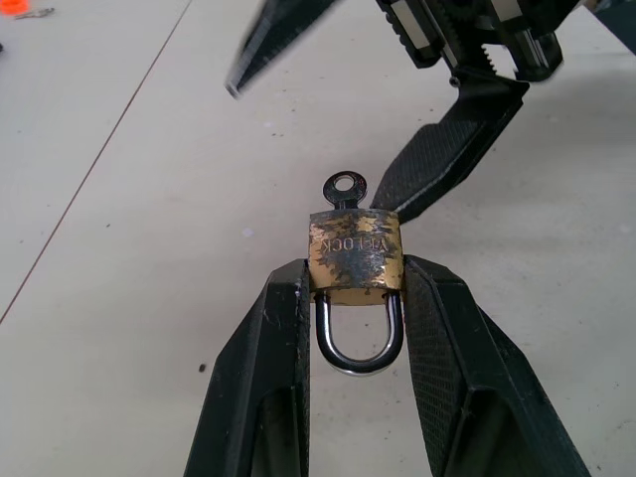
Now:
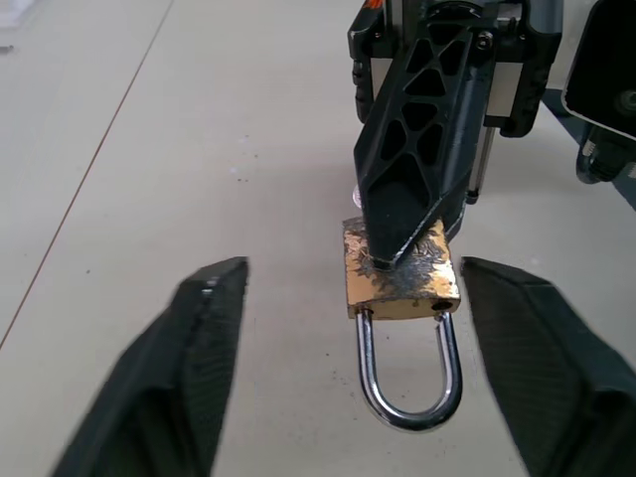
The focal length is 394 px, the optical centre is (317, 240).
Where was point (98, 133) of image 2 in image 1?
[129, 90]
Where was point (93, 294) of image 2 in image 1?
[113, 251]
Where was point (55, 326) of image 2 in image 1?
[71, 282]
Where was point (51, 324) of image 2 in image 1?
[67, 280]
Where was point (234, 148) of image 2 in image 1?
[268, 103]
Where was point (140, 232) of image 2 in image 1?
[165, 188]
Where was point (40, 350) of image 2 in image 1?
[54, 307]
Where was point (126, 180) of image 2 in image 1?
[154, 136]
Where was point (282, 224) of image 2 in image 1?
[320, 180]
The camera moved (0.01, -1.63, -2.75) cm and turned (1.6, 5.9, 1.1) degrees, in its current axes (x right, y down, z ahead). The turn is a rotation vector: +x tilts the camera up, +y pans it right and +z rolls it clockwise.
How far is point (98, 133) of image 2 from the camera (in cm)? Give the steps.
In image 1: (129, 90)
Lens distortion: small
With the camera's turn undone = (129, 90) rotated by (-1.6, -5.9, -1.1) degrees = (76, 98)
Parallax in y = 98 - 133 = -35 px
Pixels from centre = 98 - 240 = -142 px
Depth = (focal length * move down - pixels from centre * move ahead) / parallax = (394 * (-1.63) - (-142) * (-2.75)) / (-35) = (-642.22 - 390.5) / (-35) = -1032.72 / (-35) = 29.5 cm
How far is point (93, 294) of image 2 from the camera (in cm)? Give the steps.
In image 1: (113, 251)
Lens distortion: small
With the camera's turn undone = (113, 251) rotated by (-1.6, -5.9, -1.1) degrees = (59, 268)
Parallax in x = 59 - 93 = -34 px
Pixels from centre = 59 - 317 = -258 px
Depth = (focal length * move right - pixels from centre * move ahead) / parallax = (394 * 0.01 - (-258) * (-2.75)) / (-34) = (3.94 - 709.5) / (-34) = -705.56 / (-34) = 20.8 cm
